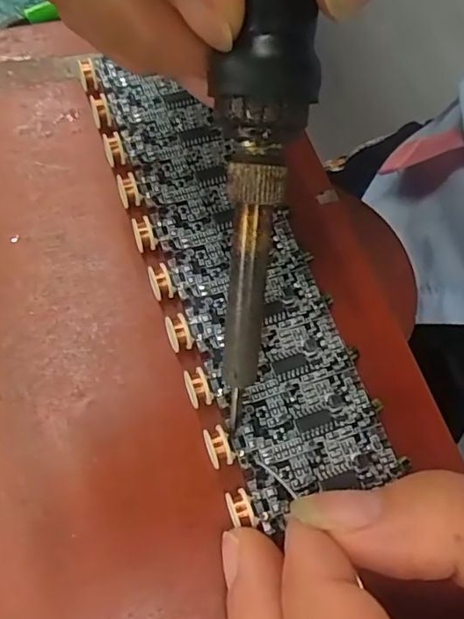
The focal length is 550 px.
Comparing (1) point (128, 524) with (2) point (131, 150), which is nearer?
(1) point (128, 524)

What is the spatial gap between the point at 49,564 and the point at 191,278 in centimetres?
7.9

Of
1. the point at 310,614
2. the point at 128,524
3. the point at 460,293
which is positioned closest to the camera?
the point at 310,614

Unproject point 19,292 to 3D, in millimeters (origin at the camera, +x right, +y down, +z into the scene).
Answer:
(-59, -5, 153)

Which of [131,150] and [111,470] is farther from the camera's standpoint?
[131,150]

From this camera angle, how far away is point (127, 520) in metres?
0.132

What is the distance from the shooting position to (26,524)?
128mm

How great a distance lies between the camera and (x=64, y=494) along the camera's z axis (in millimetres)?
132

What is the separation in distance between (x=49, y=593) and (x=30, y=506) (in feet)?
0.064

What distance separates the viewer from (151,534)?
0.131 meters

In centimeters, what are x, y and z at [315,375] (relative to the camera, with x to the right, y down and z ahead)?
(2.2, 1.7, 14.5)

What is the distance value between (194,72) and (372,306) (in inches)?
3.29

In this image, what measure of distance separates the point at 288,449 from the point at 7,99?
142mm

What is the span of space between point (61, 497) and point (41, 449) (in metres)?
0.012

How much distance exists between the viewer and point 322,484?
133 mm

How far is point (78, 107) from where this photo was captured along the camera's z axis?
0.179 meters

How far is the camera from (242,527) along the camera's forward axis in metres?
0.125

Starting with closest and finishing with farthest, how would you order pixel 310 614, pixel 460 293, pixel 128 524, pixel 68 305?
1. pixel 310 614
2. pixel 128 524
3. pixel 68 305
4. pixel 460 293

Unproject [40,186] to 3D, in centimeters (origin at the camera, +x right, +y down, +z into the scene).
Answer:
(-5.8, -3.7, 16.7)

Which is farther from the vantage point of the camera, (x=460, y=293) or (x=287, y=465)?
(x=460, y=293)

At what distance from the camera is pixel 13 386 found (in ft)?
0.461

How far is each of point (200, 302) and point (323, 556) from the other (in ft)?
0.238

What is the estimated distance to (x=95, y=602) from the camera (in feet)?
0.404
